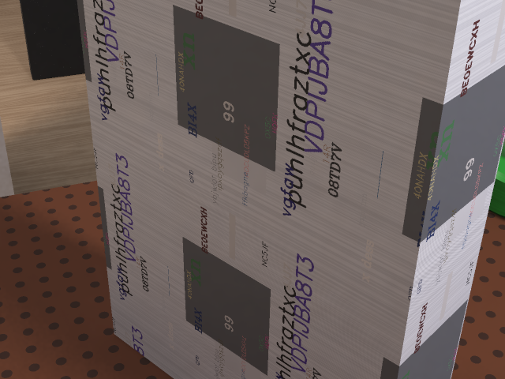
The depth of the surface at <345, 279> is 31.4 cm.
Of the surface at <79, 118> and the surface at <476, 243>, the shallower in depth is the surface at <476, 243>.
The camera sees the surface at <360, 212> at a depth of 29.3 cm.
